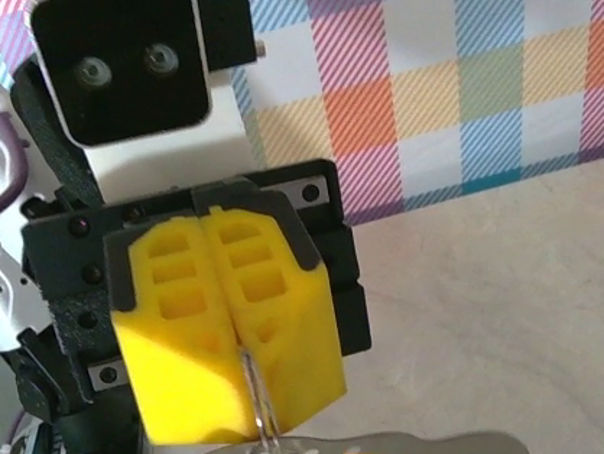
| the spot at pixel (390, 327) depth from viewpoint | 56.9 centimetres |
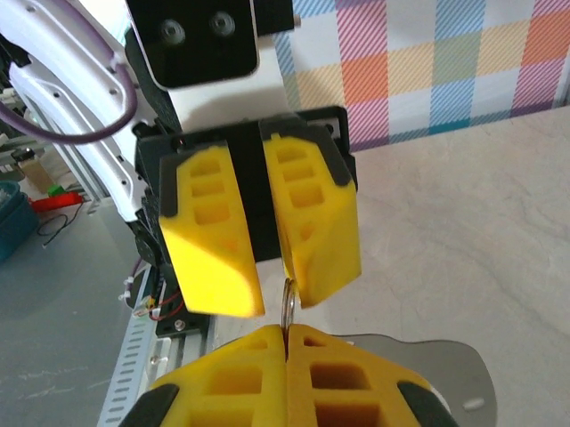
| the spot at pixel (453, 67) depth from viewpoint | 67.3 centimetres |
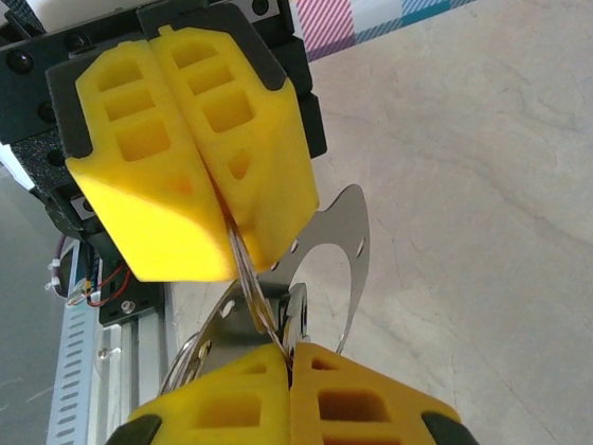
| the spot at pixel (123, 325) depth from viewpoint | 42.4 centimetres |
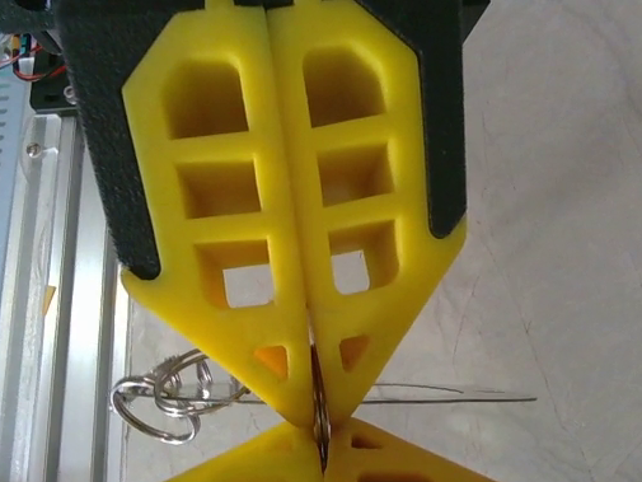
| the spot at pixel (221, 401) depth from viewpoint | 30.0 centimetres |
